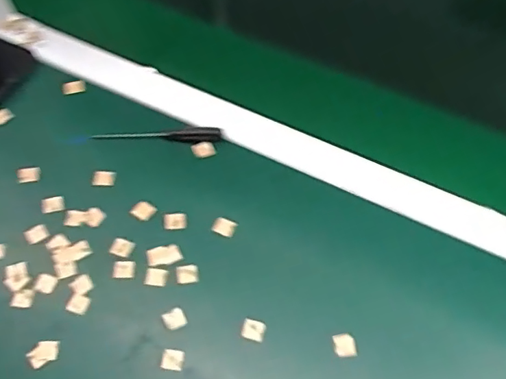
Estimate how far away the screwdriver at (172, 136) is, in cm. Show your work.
Edge pixels: (91, 137), (223, 137)
Actual size across the line of sight ≈ 13.6 cm
Size in the image = 223 - 91 = 132 px
Focal length ≈ 530 px
Distance = focal length × actual size / size in the image = 530 × 13.6 / 132 = 54.6 cm
